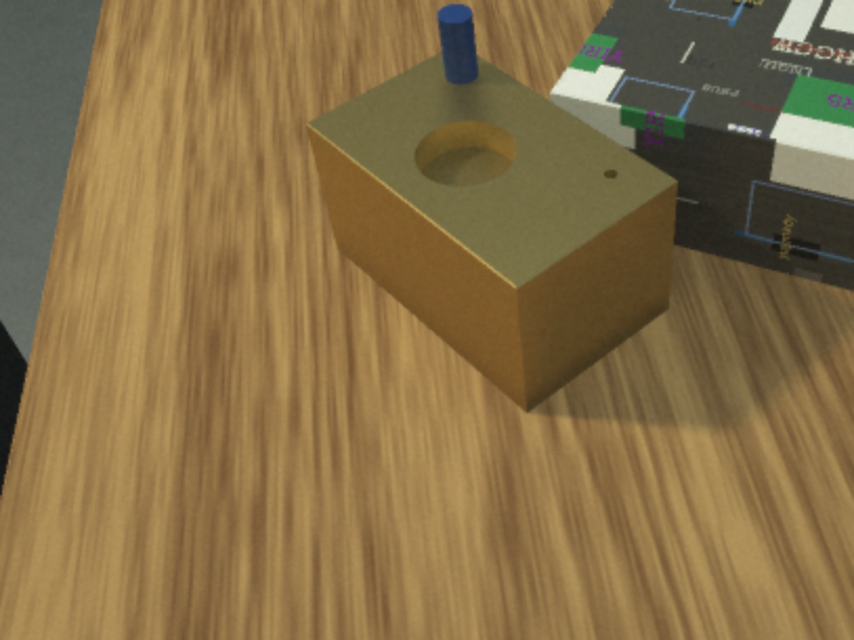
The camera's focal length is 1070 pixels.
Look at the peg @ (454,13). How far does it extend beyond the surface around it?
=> 2.5 cm
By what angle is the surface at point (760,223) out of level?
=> 90°
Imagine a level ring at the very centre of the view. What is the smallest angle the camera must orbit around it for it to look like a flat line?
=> 47°
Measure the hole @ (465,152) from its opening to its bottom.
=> 1.2 cm
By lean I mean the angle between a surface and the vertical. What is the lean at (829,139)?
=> 89°
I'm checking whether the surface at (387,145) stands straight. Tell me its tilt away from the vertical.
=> 90°
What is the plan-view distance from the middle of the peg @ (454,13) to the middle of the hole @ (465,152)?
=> 4.5 cm
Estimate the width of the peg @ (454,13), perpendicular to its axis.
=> 1.2 cm
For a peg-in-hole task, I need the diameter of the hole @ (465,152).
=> 3.5 cm
